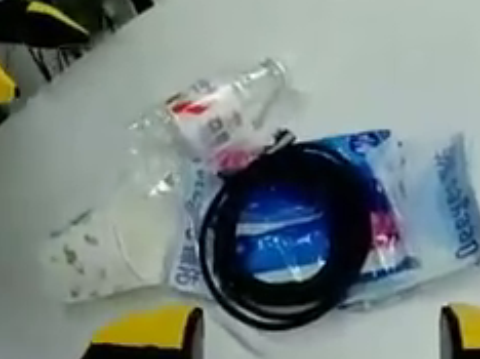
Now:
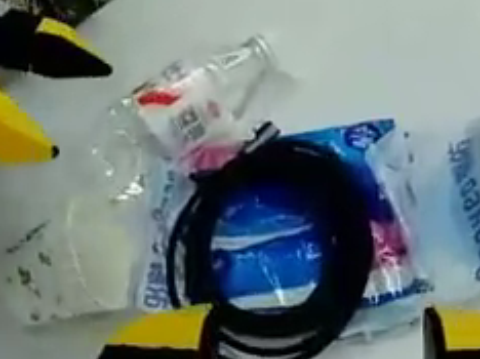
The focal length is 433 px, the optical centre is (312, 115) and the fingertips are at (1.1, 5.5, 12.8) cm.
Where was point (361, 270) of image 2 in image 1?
[361, 251]
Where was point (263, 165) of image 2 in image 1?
[280, 165]
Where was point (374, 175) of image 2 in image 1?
[373, 173]
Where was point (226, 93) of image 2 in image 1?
[248, 105]
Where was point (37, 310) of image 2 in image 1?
[78, 288]
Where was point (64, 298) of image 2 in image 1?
[108, 275]
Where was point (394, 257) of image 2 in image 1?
[389, 240]
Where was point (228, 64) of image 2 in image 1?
[247, 81]
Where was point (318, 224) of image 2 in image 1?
[327, 213]
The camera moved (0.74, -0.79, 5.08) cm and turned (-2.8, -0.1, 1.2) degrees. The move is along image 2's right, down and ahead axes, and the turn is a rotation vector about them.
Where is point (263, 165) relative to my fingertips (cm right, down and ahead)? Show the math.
Same point in image 1: (280, 165)
Lens distortion: small
Without the rotation = (280, 165) rotated by (2.8, 0.1, -1.2) degrees = (282, 144)
Shift in y = 144 - 165 = -21 px
Pixels from centre = 144 - 115 = 29 px
Depth = (focal length * move down - pixels from centre * move ahead) / shift = (433 * (-0.79) - 29 * 5.08) / (-21) = (-342.07 - 147.32) / (-21) = -489.39 / (-21) = 23.3 cm
Right of the camera = (x - centre x) * depth / focal length = (263 - 312) * 23.3 / 433 = -2.6 cm
Down from the camera = (y - centre y) * depth / focal length = (165 - 115) * 23.3 / 433 = 2.7 cm
Offset = (right, down, depth) - fingertips = (-2.6, 2.7, 23.3) - (1.1, 5.5, 12.8) = (-3.7, -2.8, 10.5) cm
Would closing now pinch that exact spot? no
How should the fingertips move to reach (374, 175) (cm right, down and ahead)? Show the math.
Same point in image 1: (373, 173)
Lens distortion: small
Without the rotation = (373, 173) rotated by (2.8, 0.1, -1.2) degrees = (374, 150)
Shift in y = 150 - 175 = -25 px
Pixels from centre = 150 - 115 = 35 px
Depth = (focal length * move down - pixels from centre * move ahead) / shift = (433 * (-0.79) - 35 * 5.08) / (-25) = (-342.07 - 177.8) / (-25) = -519.87 / (-25) = 20.8 cm
Right of the camera = (x - centre x) * depth / focal length = (374 - 312) * 20.8 / 433 = 3.0 cm
Down from the camera = (y - centre y) * depth / focal length = (175 - 115) * 20.8 / 433 = 2.9 cm
Offset = (right, down, depth) - fingertips = (3.0, 2.9, 20.8) - (1.1, 5.5, 12.8) = (1.9, -2.6, 8.0) cm
Would closing now pinch that exact spot? no
